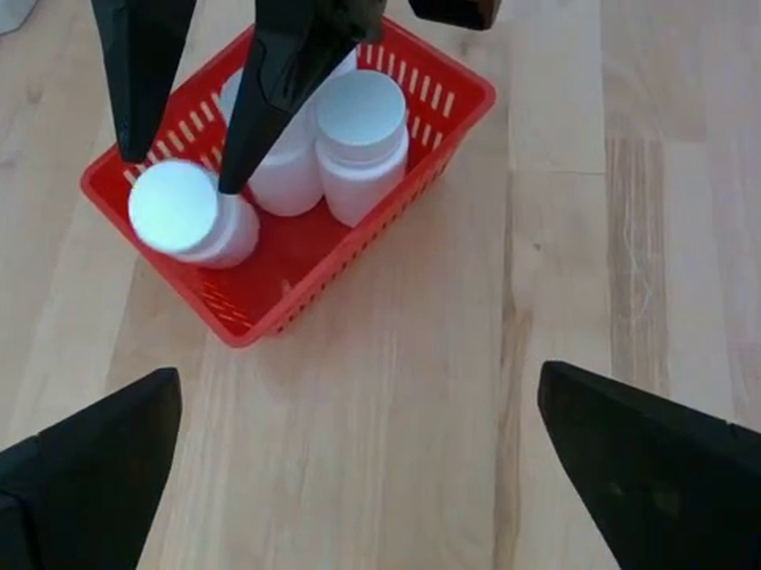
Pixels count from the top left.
Which side should I shove the red basket at x=247, y=299 from, right or left, so it slides out of the frame across the closer side edge?
right
If you guide a person sharing the camera's view toward the red basket at x=247, y=299 by clock directions, with 12 straight ahead, is it closer to 3 o'clock or 9 o'clock?
9 o'clock
